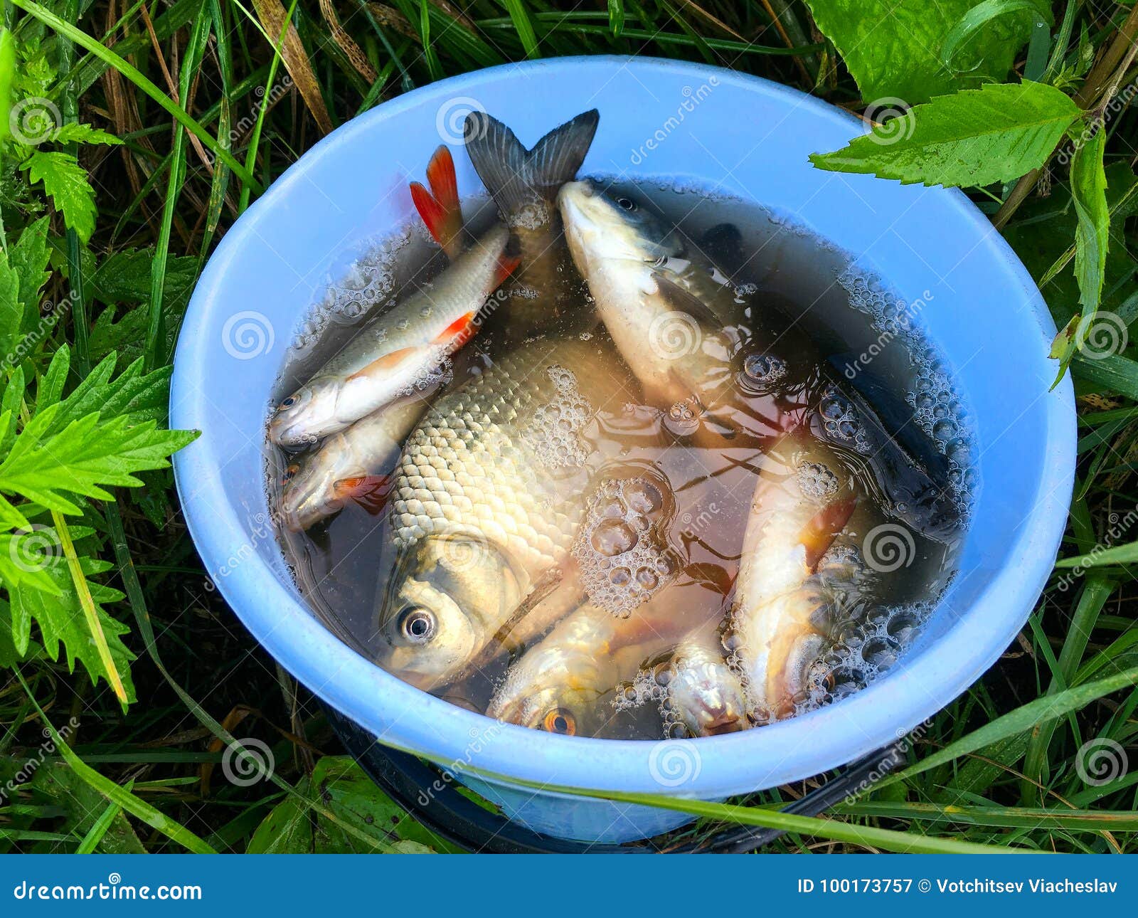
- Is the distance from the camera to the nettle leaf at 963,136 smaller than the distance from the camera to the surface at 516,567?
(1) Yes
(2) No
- 1
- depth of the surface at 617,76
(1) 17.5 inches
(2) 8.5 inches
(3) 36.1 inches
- 1
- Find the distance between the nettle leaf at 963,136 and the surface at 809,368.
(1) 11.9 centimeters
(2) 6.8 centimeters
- 1
